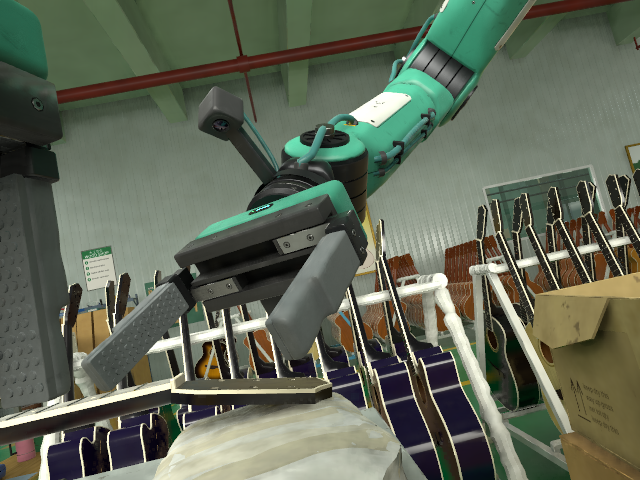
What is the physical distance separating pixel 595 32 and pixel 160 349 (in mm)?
8891

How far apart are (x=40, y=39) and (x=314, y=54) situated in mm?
5486

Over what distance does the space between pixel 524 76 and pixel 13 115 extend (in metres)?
8.71

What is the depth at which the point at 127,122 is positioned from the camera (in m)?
7.27

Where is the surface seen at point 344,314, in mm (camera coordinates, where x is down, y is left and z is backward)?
(880, -289, -5584)

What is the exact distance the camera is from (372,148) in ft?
1.36

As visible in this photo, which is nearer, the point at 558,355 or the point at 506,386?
the point at 558,355

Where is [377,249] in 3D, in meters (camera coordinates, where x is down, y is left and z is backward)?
(0.042, -0.253, -2.082)

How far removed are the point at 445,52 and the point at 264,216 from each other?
0.46 m

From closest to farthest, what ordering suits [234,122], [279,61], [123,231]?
[234,122], [279,61], [123,231]

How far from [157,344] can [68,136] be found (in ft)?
21.64

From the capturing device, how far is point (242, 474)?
33.0 cm

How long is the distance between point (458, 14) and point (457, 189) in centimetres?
714.7

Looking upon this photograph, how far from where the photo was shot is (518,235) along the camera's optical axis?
2.26m

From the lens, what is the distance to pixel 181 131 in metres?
7.30

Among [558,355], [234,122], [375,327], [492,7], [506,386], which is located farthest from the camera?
[375,327]

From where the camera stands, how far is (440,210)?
7.37 metres

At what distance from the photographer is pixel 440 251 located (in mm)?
7279

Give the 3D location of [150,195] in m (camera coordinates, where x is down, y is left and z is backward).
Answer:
(-0.672, 2.561, -7.146)

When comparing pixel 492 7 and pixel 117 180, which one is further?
pixel 117 180

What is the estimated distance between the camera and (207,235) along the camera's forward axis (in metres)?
0.32

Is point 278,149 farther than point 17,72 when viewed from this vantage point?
Yes

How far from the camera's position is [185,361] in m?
1.70
